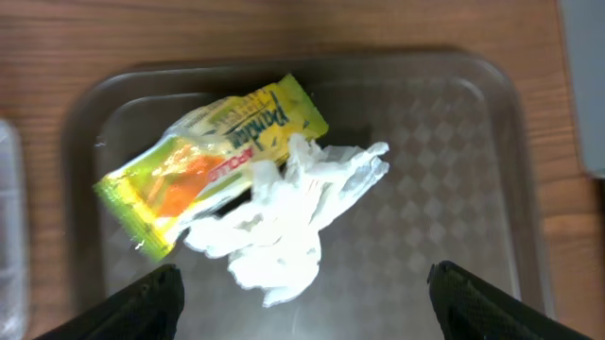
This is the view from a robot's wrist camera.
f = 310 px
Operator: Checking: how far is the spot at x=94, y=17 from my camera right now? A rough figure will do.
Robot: ~198 mm
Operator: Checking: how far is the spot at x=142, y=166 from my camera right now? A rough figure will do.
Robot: ~176 mm
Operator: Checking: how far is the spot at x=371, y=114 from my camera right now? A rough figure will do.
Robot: ~219 mm
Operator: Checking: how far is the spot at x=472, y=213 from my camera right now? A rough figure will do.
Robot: ~224 mm
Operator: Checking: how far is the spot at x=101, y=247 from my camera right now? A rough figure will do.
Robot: ~185 mm
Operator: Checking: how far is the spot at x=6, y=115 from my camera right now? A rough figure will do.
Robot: ~185 mm
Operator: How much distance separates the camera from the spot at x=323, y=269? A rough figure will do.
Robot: ~205 mm
